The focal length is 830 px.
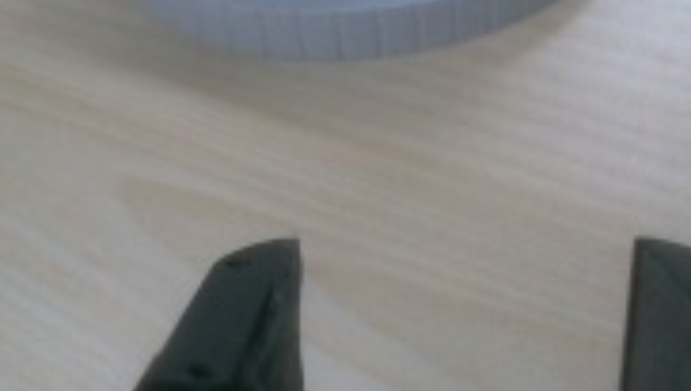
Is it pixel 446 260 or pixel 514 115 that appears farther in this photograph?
pixel 514 115

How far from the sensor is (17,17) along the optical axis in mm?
253

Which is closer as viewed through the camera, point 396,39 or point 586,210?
point 586,210

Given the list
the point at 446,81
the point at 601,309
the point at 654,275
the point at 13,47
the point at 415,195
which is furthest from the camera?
the point at 13,47

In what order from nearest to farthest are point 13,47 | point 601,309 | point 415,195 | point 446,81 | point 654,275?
point 654,275, point 601,309, point 415,195, point 446,81, point 13,47

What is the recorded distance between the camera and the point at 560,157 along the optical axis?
0.193m

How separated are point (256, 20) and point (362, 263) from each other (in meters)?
0.076

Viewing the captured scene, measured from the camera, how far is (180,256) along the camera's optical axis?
0.614ft

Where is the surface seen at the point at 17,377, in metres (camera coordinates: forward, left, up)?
(0.172, 0.067, -0.038)

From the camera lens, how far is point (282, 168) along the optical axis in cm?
20.1

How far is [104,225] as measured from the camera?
196 mm

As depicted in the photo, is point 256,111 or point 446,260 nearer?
point 446,260

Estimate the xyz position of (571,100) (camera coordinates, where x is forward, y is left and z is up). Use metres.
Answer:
(0.204, -0.056, 0.023)

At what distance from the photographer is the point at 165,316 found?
0.177 metres

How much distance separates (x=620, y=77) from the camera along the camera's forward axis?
0.207 meters

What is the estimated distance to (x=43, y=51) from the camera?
24.1 cm

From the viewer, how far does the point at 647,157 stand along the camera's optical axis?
0.189 m

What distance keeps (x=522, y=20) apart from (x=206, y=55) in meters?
0.086

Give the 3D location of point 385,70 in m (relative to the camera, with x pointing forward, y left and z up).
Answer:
(0.219, -0.011, 0.033)

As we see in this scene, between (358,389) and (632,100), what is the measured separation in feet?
0.330

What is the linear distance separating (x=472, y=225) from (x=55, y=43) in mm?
136

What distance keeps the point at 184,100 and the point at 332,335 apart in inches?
3.31

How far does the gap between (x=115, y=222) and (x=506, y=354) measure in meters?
0.096
